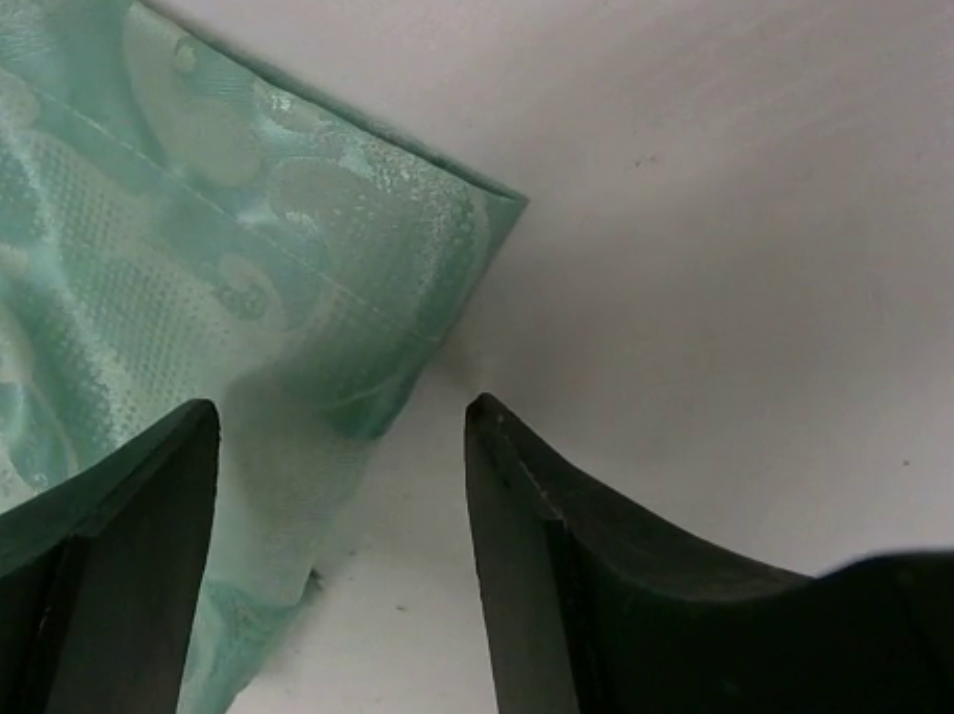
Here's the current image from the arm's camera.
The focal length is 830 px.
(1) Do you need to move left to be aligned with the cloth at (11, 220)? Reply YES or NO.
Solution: YES
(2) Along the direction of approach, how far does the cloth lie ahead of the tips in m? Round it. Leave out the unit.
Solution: 0.05
